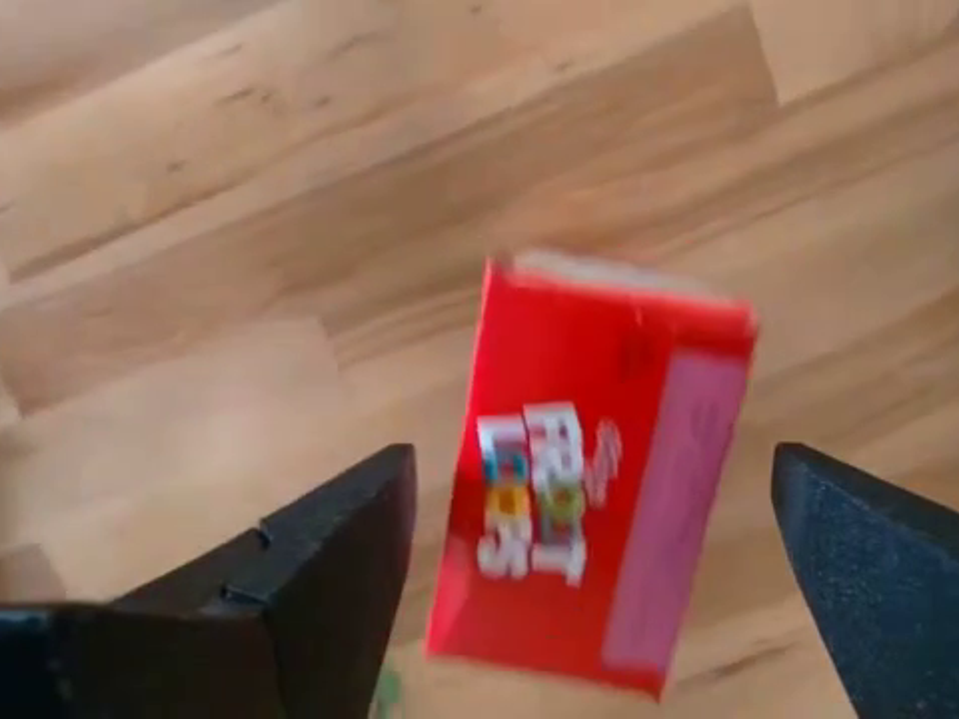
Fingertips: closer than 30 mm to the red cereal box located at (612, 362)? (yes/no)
yes

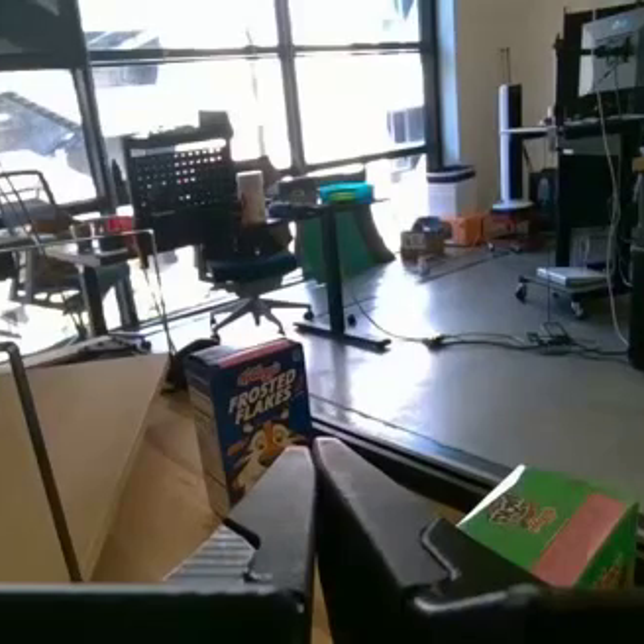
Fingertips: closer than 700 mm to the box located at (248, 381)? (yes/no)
yes

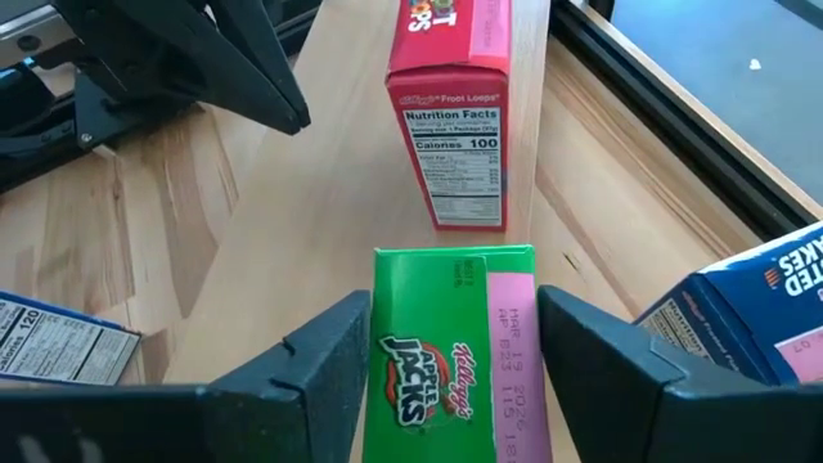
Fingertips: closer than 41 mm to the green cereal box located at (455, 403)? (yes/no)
yes

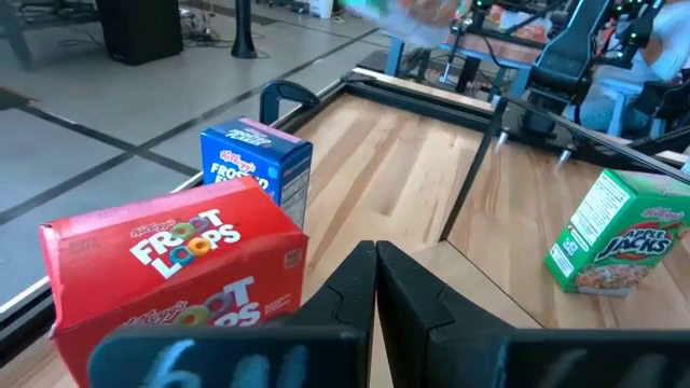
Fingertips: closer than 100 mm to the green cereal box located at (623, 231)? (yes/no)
no

